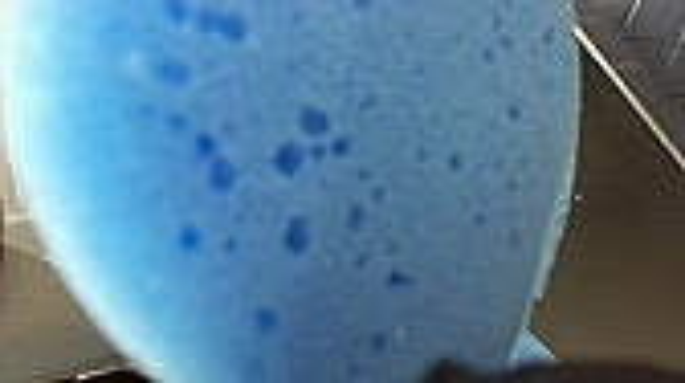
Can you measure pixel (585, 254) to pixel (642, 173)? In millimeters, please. Approximately 57 millimeters
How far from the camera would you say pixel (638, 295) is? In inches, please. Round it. Approximately 9 inches
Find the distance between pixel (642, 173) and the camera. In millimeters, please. Approximately 203 millimeters
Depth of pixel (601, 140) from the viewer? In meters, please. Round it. Approximately 0.21 meters
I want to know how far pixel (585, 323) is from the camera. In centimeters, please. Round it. Approximately 23 centimeters
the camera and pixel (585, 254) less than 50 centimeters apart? Yep
